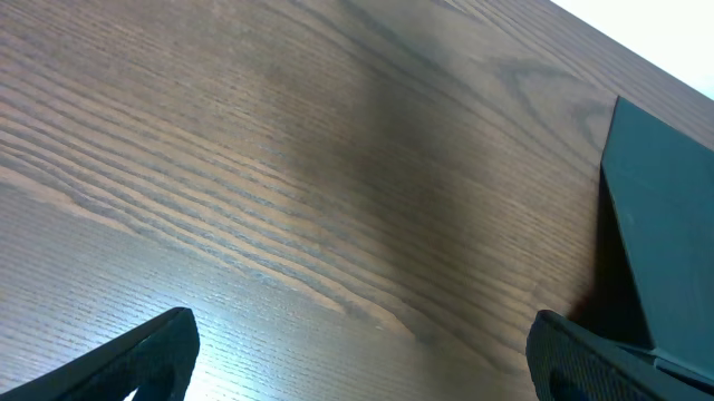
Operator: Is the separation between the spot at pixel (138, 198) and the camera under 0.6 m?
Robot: yep
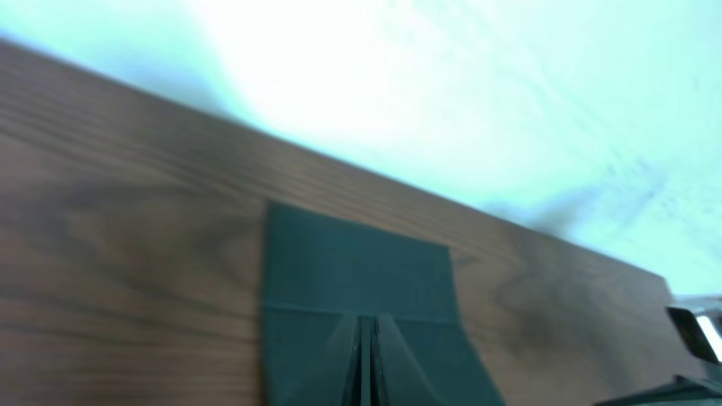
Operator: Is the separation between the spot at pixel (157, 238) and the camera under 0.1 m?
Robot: nope
